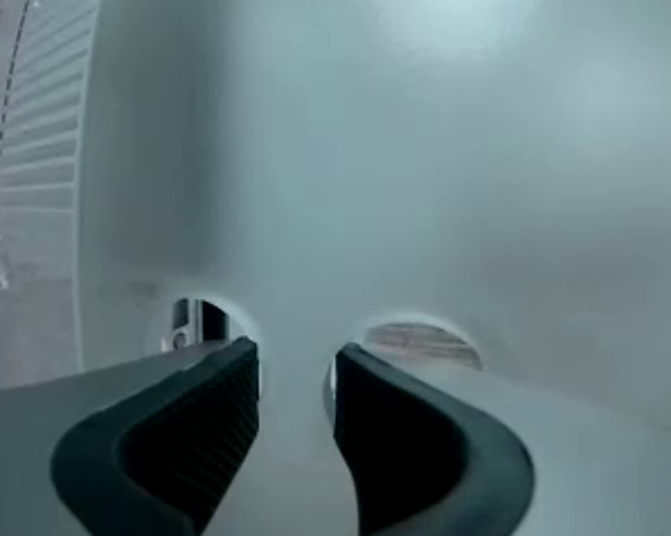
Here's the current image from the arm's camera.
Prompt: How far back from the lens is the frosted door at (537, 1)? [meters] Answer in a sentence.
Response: The range from the camera to the frosted door at (537, 1) is 0.134 m.

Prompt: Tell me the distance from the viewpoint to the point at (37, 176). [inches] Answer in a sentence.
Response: The distance between the lens and the point at (37, 176) is 9.2 in.

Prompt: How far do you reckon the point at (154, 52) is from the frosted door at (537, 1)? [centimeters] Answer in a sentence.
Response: The distance of the point at (154, 52) from the frosted door at (537, 1) is about 24.4 cm.

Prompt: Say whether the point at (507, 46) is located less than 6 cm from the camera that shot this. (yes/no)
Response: No

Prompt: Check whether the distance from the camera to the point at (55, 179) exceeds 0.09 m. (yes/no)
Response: Yes

